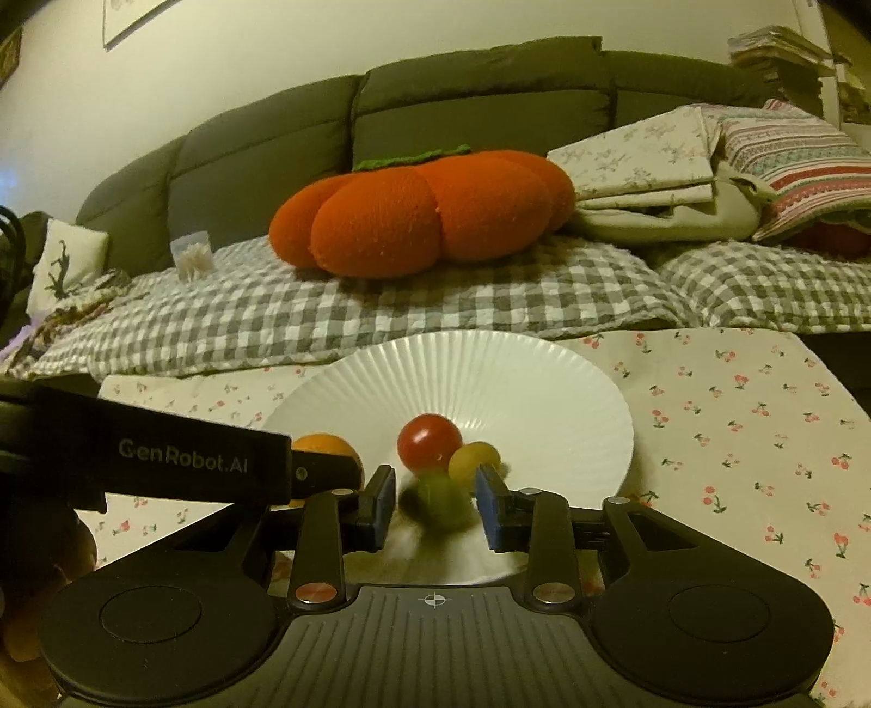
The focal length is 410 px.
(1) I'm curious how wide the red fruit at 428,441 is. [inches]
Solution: 1.3 inches
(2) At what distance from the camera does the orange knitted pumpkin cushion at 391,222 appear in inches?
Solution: 13.2 inches
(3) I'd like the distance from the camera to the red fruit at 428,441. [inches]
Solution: 8.6 inches
